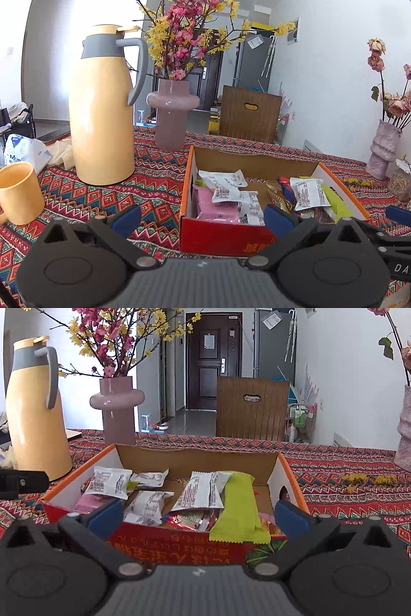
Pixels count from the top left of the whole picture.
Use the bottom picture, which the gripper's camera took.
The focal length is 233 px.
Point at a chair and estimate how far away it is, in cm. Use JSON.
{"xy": [252, 408], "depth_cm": 120.1}
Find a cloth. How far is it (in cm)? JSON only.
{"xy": [355, 502], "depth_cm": 35.8}
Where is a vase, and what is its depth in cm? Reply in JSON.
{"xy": [116, 408], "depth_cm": 54.9}
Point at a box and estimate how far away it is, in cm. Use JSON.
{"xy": [168, 546], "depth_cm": 22.6}
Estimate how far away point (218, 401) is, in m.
1.24
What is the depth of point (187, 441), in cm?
69.5
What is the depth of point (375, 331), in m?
0.81
